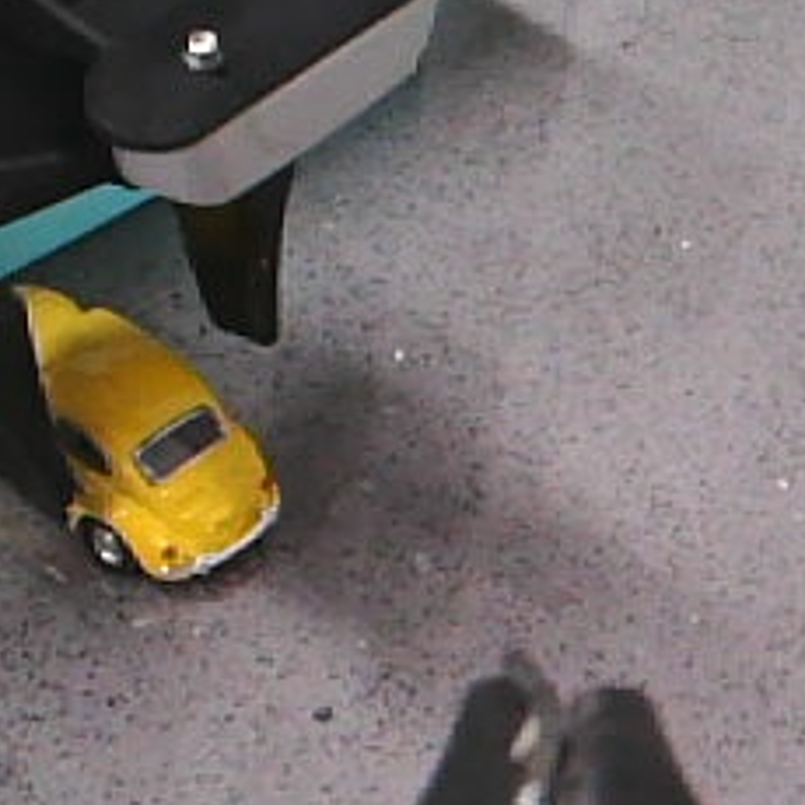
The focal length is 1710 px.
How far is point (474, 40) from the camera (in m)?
0.647
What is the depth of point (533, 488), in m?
0.479
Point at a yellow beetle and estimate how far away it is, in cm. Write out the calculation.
Position in the image: (176, 484)
Edge pixels: (134, 326), (187, 576)
Size in pixels = sqrt((187 - 134)^2 + (576 - 326)^2) = 256 px
Physical size: about 6.7 cm
Depth = focal length * physical size / size in pixels = 1710 * 6.7 / 256 = 44.8 cm
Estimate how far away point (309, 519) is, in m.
0.455
